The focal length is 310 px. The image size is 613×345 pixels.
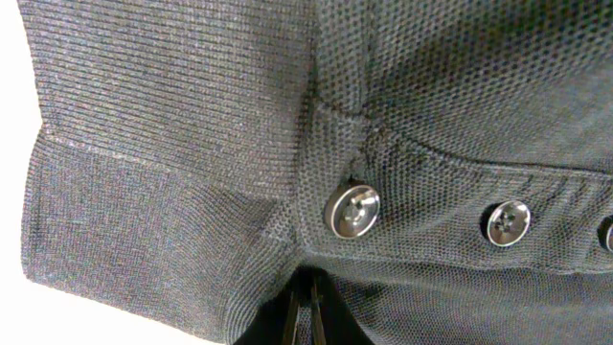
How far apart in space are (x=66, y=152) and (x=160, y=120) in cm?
2.8

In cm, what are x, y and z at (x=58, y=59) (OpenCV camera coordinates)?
(-5.3, -2.4, 6.6)

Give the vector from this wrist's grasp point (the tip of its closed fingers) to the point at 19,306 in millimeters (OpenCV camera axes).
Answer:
(-89, 8, 1)

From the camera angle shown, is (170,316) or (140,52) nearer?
(140,52)

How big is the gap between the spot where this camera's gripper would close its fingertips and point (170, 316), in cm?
4.3

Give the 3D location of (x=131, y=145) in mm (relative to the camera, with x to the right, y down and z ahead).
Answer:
(-42, -7, 75)

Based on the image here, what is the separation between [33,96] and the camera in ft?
0.23

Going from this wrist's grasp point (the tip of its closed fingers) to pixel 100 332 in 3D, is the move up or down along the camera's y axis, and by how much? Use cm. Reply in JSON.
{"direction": "down", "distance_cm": 1.9}

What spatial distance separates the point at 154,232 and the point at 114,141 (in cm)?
2.7

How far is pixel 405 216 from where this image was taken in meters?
0.07

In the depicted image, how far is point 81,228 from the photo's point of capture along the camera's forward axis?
3.32 inches

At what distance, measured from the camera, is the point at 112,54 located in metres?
0.07

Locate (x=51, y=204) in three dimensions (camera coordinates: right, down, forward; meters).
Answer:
(-0.067, 0.008, 0.081)

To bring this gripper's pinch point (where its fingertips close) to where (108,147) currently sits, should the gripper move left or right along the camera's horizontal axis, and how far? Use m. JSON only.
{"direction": "left", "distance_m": 0.048}

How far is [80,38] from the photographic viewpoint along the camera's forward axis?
0.211ft

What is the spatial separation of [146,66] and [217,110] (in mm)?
17

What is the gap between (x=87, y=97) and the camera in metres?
0.07

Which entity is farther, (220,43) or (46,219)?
(46,219)

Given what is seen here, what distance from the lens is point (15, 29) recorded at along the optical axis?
0.07 m

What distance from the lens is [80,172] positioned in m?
0.08

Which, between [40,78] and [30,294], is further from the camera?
[30,294]

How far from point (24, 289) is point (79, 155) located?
52 millimetres

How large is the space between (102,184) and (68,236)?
2.0cm

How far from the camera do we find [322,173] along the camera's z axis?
6.8 cm

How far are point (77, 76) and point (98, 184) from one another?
0.03 metres
